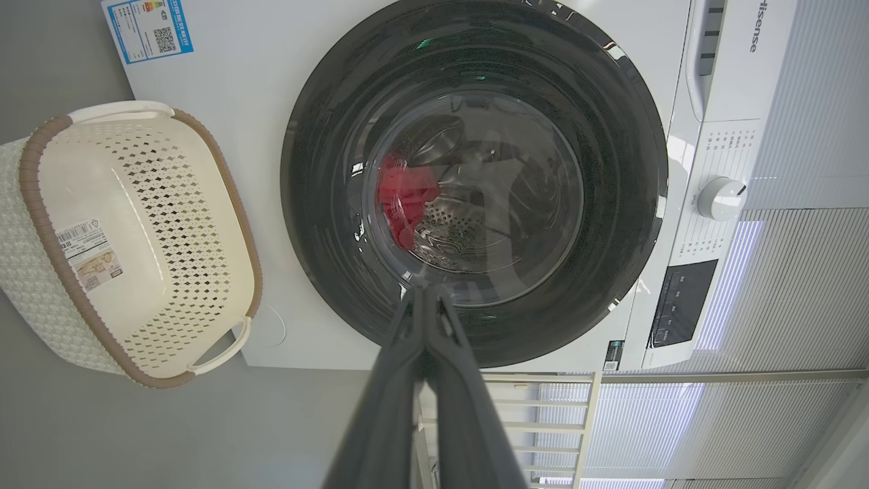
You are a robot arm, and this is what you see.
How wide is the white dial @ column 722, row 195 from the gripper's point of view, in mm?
~55 mm
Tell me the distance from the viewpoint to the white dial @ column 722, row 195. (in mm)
~394 mm
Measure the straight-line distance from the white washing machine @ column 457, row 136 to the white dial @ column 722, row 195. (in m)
~0.336 m
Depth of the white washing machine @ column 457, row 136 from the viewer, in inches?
~17.4 in
